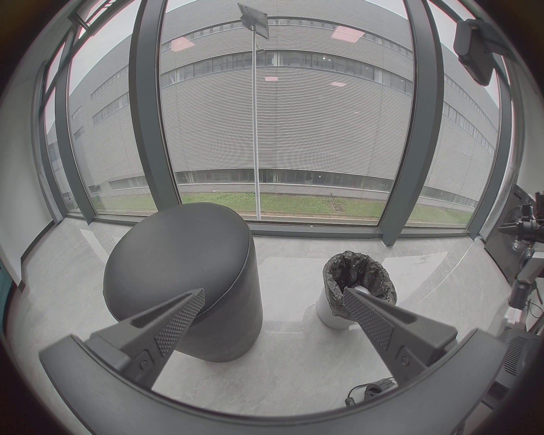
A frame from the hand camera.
The depth at the surface at x=326, y=189 is 804 millimetres.
Along the camera's viewing axis, the surface at x=392, y=293 is 333 millimetres out.
The segment joining the surface at x=171, y=153 and the surface at x=326, y=189 has a length of 931 millimetres.
From where the picture was taken, the surface at x=263, y=341 is about 438 millimetres away.
